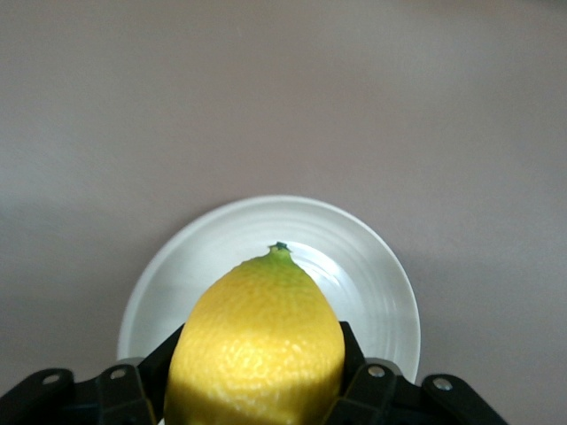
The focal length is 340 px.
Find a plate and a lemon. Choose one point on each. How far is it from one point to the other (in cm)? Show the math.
Plate: pixel (371, 266), depth: about 24.5 cm
Lemon: pixel (257, 341), depth: about 10.3 cm
Offset in the image plane: about 7.0 cm
Depth offset = 24.5 - 10.3 = 14.2 cm
Straight-line distance = sqrt(offset in the image plane^2 + depth offset^2) = sqrt(7.0^2 + 14.2^2) = 15.8 cm
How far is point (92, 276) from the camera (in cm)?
22.2
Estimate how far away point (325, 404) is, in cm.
10.5
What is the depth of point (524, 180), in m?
0.295
